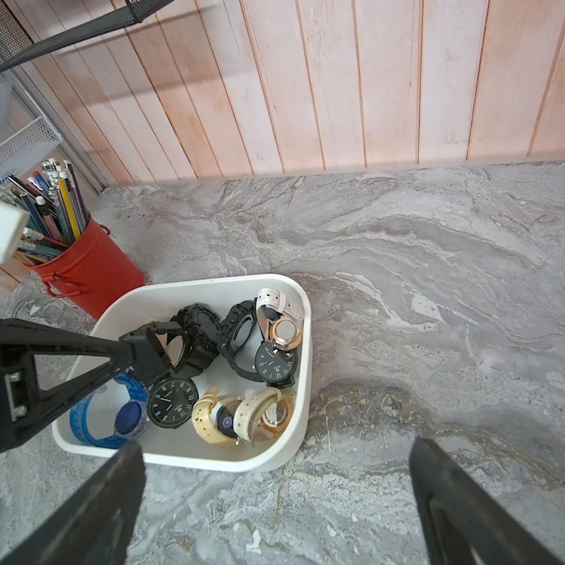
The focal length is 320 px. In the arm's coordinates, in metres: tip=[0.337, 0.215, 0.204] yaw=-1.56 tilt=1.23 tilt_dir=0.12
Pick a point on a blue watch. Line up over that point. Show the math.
Blue watch: at (131, 415)
Going straight down, the gripper lands at: (364, 538)
Gap right in the image ~ -0.213 m
Gap up in the image ~ 0.095 m
Image right, in the arm's axes = (cos(yaw), sin(yaw)) = (cos(-1.56), sin(-1.56)) = (0.011, -1.000)
Image up, in the arm's axes = (-sin(yaw), cos(yaw)) = (1.000, 0.011)
Move = gap right * image right + gap up * image up = -0.213 * (0.011, -1.000) + 0.095 * (1.000, 0.011) = (0.093, 0.214) m
Goal = tip + move = (0.337, 0.215) + (0.093, 0.214) = (0.430, 0.429) m
Distance to move = sqrt(0.093**2 + 0.214**2) = 0.233 m
Lined up before the move (within 0.02 m)? 0.233 >= 0.02, so no
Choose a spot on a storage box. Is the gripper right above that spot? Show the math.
Storage box: at (159, 297)
Going straight down, the gripper lands at: (364, 538)
Gap right in the image ~ -0.194 m
Gap up in the image ~ 0.210 m
Image right, in the arm's axes = (cos(yaw), sin(yaw)) = (cos(-1.56), sin(-1.56)) = (0.011, -1.000)
Image up, in the arm's axes = (-sin(yaw), cos(yaw)) = (1.000, 0.011)
Move = gap right * image right + gap up * image up = -0.194 * (0.011, -1.000) + 0.210 * (1.000, 0.011) = (0.208, 0.196) m
Goal = tip + move = (0.337, 0.215) + (0.208, 0.196) = (0.545, 0.411) m
Distance to move = sqrt(0.208**2 + 0.196**2) = 0.286 m
Lined up (within 0.02 m)? 0.286 >= 0.02, so no
